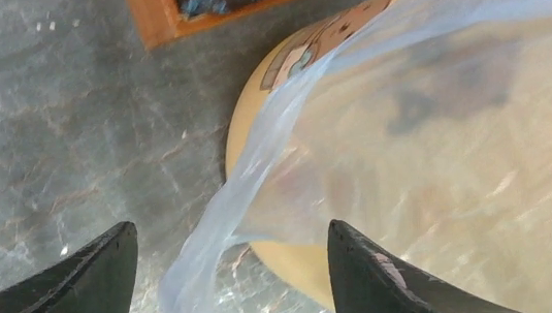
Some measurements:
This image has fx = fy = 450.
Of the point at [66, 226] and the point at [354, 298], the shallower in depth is the point at [354, 298].
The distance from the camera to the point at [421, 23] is 175 millimetres.
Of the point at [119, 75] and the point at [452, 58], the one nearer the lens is the point at [452, 58].
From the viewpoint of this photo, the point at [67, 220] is 256 millimetres away.
